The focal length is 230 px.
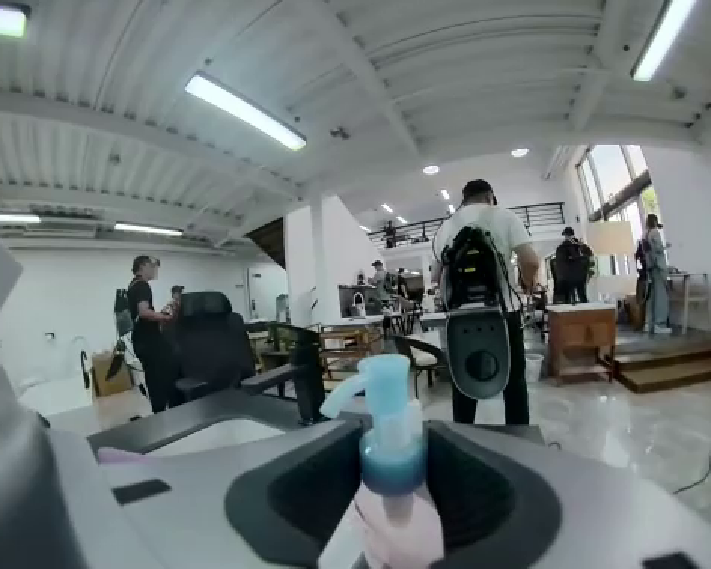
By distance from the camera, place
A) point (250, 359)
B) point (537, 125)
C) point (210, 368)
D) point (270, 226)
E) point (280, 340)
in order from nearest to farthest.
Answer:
point (210, 368) < point (250, 359) < point (537, 125) < point (280, 340) < point (270, 226)

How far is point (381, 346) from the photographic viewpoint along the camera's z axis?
2815 millimetres

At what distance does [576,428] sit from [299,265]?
4.090 metres

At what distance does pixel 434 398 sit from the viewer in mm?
1820

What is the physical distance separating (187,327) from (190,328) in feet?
0.063

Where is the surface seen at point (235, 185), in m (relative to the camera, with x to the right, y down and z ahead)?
(-1.791, -1.469, 3.188)

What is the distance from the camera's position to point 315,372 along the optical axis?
1.344 ft

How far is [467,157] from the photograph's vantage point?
2349 mm

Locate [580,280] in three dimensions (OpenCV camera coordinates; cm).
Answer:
(244.4, -11.4, 178.4)

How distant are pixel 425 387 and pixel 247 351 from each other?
5.498 feet

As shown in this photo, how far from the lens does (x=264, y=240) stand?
189.25 inches

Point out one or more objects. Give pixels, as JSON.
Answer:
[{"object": "soap dispenser", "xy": [398, 529]}]

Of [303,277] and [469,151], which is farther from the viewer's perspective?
[303,277]

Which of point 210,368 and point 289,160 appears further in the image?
point 289,160

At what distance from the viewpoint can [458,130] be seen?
2257 millimetres

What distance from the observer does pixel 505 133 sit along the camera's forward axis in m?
2.055

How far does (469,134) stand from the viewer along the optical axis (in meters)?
2.261

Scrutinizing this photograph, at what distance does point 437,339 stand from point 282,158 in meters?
2.837
